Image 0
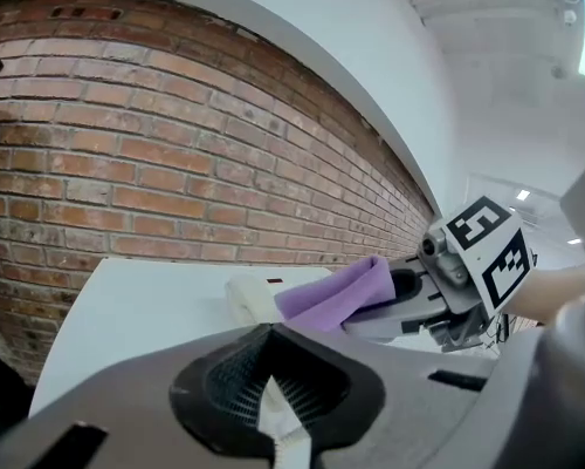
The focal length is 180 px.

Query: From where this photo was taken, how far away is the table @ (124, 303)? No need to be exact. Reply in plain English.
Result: About 22 centimetres.
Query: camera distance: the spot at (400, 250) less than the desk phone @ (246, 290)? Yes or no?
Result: no
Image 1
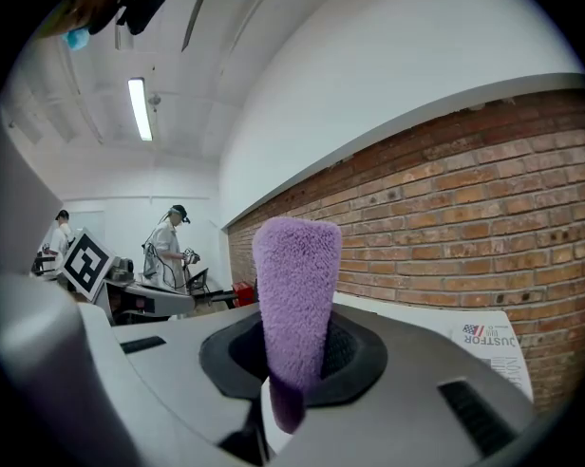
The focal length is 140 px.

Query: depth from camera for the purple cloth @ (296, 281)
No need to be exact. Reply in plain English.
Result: 6 centimetres or so.
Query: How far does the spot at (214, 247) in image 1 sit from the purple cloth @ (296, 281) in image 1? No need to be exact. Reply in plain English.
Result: Around 324 centimetres.
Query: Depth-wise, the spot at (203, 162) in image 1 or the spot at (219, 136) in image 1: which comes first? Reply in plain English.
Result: The nearer one is the spot at (219, 136) in image 1.
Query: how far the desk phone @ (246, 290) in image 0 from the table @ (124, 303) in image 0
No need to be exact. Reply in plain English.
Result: Estimated: 23 centimetres.
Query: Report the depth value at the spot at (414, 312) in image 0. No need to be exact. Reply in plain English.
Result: Approximately 14 centimetres.
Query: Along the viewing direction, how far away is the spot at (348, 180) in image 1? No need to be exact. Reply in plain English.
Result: 66 centimetres from the camera.
